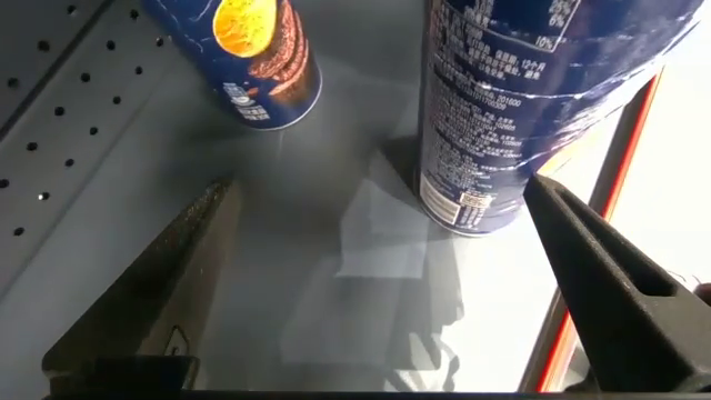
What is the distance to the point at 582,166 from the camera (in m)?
0.20

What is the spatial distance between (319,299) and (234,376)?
57 millimetres

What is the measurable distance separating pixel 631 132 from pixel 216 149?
0.24 meters

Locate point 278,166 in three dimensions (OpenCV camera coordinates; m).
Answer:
(-0.046, -0.024, 0.218)

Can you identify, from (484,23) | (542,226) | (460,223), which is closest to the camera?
(484,23)

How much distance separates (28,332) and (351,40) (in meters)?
0.26

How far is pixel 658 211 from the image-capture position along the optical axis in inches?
7.69

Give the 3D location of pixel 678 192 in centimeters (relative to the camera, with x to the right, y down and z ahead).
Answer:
(17.6, -0.7, 19.9)

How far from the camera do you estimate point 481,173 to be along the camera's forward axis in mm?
124

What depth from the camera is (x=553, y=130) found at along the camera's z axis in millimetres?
97

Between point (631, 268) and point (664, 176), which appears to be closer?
point (631, 268)

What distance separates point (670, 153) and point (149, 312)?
26.0 centimetres

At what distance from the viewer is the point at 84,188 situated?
227 mm

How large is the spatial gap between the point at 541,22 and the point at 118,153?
0.25m

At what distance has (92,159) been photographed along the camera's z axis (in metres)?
0.23

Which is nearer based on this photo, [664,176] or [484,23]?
[484,23]

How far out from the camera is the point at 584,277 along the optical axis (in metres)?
0.09

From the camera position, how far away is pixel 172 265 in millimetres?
83

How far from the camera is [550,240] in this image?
0.11 meters

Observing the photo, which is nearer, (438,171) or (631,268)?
(631,268)

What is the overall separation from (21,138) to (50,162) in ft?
0.07

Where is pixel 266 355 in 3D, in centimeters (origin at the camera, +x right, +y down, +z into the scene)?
(-4.6, 7.7, 18.8)

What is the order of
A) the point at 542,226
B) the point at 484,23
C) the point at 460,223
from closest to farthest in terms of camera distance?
the point at 484,23
the point at 542,226
the point at 460,223
